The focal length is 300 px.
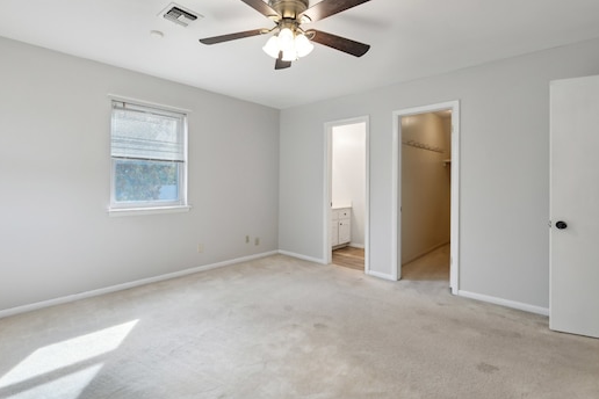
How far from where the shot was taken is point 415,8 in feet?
7.19

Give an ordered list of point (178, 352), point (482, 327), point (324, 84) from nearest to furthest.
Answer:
point (178, 352) → point (482, 327) → point (324, 84)

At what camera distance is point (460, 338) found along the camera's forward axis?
254cm

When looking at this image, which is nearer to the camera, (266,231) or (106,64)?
(106,64)

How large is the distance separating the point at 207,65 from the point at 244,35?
4.89 feet

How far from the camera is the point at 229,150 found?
177 inches

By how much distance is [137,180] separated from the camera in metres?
3.58

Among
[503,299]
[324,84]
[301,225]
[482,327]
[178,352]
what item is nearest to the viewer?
[178,352]

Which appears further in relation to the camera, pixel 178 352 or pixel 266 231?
pixel 266 231

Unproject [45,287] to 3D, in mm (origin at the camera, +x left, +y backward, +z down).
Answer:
(2528, -2926, 865)

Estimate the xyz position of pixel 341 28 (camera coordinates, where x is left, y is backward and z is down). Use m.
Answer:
(-0.35, -2.45, -1.44)

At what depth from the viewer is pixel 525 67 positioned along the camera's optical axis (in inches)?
118

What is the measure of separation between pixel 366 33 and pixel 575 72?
2.00 m

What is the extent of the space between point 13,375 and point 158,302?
1265mm

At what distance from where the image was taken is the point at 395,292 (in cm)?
355

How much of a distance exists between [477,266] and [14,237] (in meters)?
4.70

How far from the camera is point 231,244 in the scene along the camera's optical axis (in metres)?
4.61

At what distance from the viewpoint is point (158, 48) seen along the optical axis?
2807mm

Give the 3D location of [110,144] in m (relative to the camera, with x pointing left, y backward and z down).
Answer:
(2.15, -3.29, -0.63)

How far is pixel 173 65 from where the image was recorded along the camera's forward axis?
323 centimetres

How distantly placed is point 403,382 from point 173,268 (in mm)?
3047

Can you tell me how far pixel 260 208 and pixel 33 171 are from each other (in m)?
2.97

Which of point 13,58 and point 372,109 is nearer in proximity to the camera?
point 13,58
